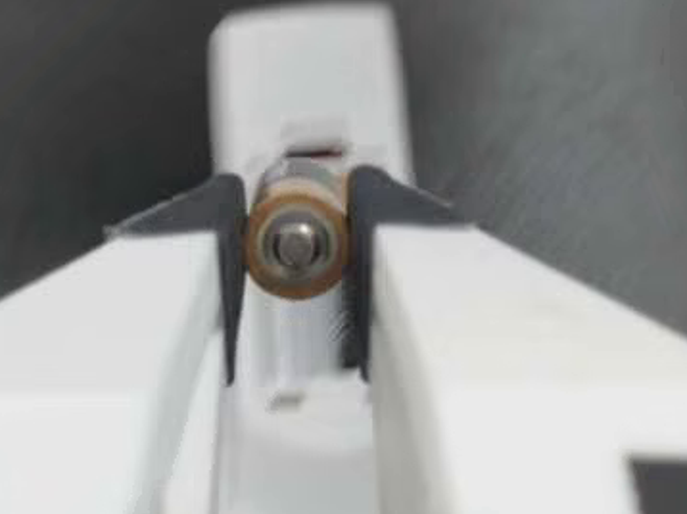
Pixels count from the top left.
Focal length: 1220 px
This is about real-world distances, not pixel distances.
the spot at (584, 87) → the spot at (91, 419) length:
11.0 inches
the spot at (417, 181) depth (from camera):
12.3 inches
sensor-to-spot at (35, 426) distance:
2.6 inches
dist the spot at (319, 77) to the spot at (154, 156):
2.0 inches
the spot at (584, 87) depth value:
12.9 inches
